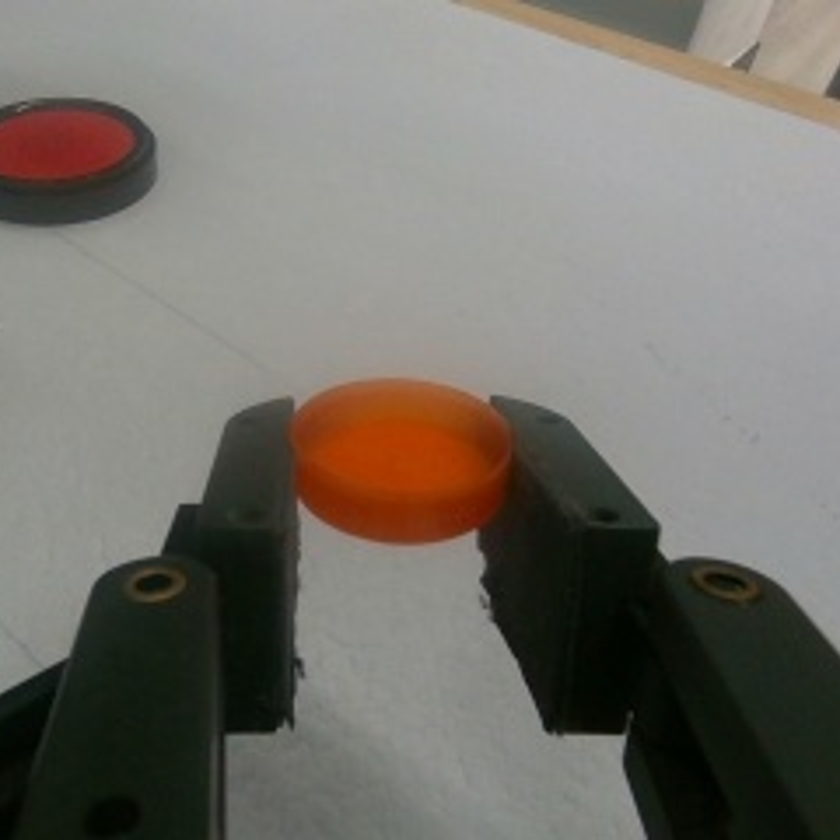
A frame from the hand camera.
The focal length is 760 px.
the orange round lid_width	2.2 cm
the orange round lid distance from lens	8.5 cm
